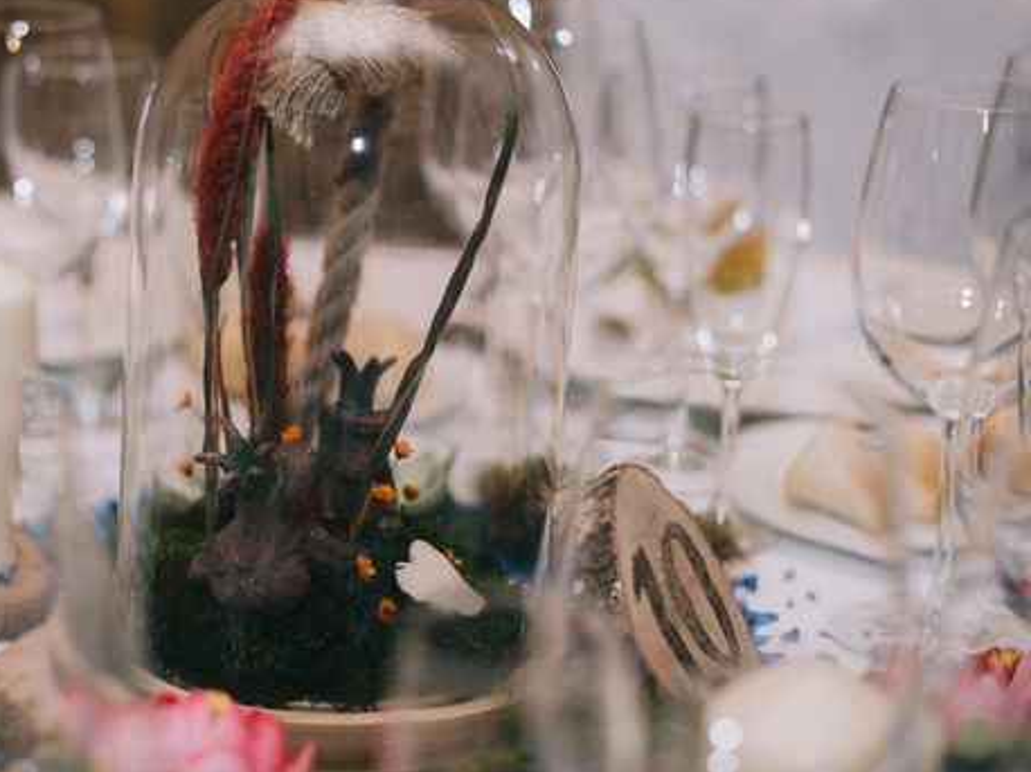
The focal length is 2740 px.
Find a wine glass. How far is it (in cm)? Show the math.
Pixel: (741, 246)
Edges: (723, 525), (755, 106)
Size in pixels = √((755 − 723)² + (525 − 106)²) = 420 px
Real size ≈ 19.8 cm
Depth = focal length × real size ÷ size in pixels = 2740 × 19.8 ÷ 420 = 129.2 cm
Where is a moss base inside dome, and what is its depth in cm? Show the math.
Pixel: (323, 622)
Edges: (147, 626), (521, 604)
Size in pixels = √((521 − 147)² + (626 − 604)²) = 375 px
Real size ≈ 13.6 cm
Depth = focal length × real size ÷ size in pixels = 2740 × 13.6 ÷ 375 = 99.4 cm
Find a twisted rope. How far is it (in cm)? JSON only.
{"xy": [368, 136], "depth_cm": 104.8}
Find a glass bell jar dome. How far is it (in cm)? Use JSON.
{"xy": [345, 329], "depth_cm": 105.2}
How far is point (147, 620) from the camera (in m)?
1.022
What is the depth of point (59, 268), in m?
1.384
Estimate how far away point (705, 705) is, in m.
0.848
